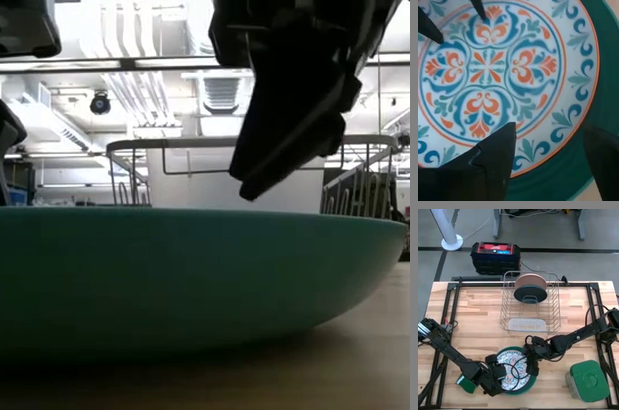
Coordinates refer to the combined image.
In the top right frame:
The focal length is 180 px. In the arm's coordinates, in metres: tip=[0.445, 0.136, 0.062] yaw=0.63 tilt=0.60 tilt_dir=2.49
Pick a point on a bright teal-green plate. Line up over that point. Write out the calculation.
Bright teal-green plate: pixel (612, 84)
Spot straight below the gripper: (561, 132)
Gap right in the picture ≈ 0.041 m
Gap up in the picture ≈ 0.037 m
Picture right, in the arm's axes = (cos(yaw), sin(yaw)) = (cos(0.63), sin(0.63)) = (0.808, 0.589)
Picture up, in the arm's axes = (-sin(yaw), cos(yaw)) = (-0.589, 0.808)
Move = gap right * picture right + gap up * picture up = 0.041 * (0.808, 0.589) + 0.037 * (-0.589, 0.808) = (0.011, 0.054) m
Target = tip + move = (0.445, 0.136) + (0.011, 0.054) = (0.456, 0.190) m
Distance to move = sqrt(0.011^2 + 0.054^2) = 0.055 m
Lined up already (within 0.02 m)? 0.055 >= 0.02, so no
